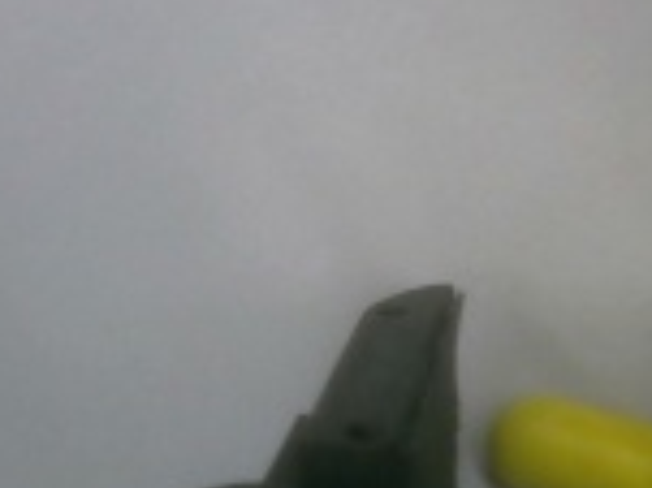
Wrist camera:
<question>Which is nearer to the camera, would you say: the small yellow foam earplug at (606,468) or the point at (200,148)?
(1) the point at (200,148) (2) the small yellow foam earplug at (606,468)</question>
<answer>2</answer>
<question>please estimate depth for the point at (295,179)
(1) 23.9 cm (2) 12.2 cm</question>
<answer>2</answer>
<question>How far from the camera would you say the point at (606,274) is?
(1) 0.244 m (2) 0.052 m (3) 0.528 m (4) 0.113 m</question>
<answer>4</answer>
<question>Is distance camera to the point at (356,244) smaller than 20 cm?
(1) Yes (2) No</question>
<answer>1</answer>
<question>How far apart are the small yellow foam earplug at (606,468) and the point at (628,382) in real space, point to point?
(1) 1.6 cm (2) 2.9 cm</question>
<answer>1</answer>
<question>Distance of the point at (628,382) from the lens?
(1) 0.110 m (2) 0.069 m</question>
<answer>1</answer>
